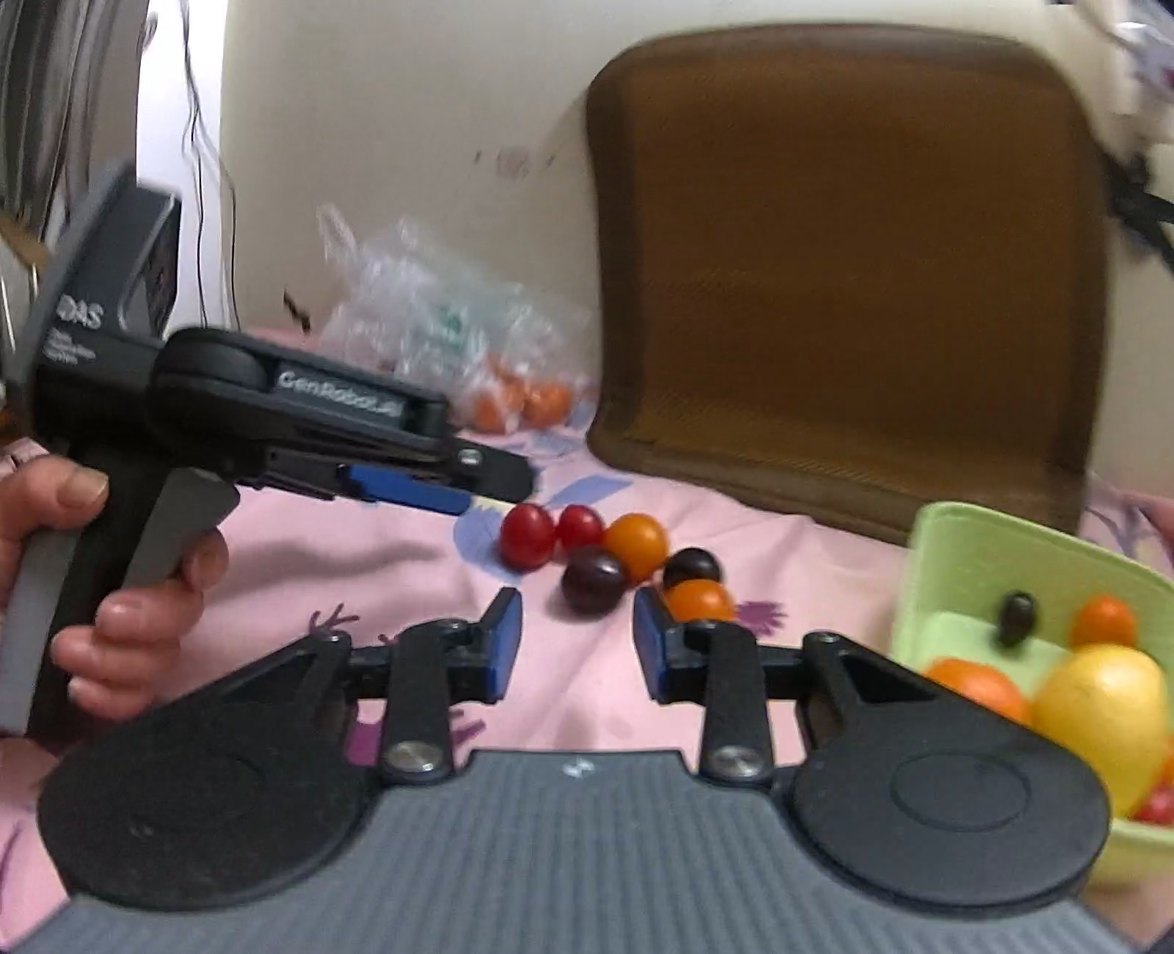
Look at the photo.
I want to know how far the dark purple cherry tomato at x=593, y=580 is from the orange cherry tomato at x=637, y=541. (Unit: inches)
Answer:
About 1.1 inches.
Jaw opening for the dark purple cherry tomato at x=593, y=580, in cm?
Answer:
About 2.8 centimeters.
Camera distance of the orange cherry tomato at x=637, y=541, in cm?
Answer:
About 24.2 centimeters.
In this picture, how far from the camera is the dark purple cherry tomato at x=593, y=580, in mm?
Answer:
About 228 millimeters.
